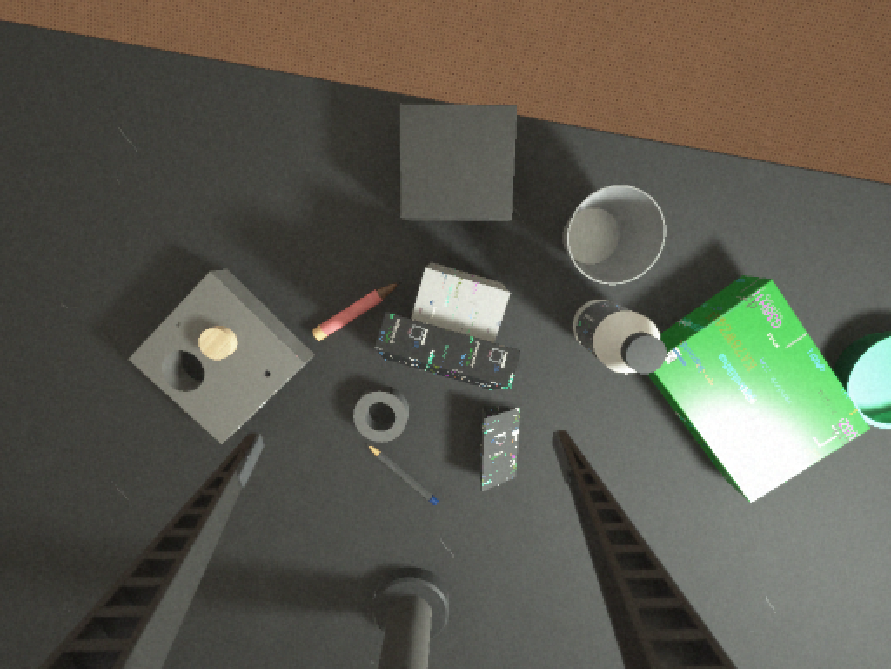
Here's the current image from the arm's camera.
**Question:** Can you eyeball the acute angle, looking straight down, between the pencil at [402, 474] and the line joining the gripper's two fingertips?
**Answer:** 43 degrees

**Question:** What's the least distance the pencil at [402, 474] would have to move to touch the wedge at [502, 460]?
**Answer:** 0.055 m

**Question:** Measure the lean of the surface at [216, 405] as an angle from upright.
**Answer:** 90 degrees

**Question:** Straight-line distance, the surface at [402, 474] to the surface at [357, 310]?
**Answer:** 0.188 m

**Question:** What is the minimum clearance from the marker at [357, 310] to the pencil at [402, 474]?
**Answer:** 0.124 m

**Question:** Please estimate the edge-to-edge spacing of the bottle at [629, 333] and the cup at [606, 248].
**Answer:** 0.023 m

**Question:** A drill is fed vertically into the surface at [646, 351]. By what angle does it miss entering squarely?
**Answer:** 0 degrees

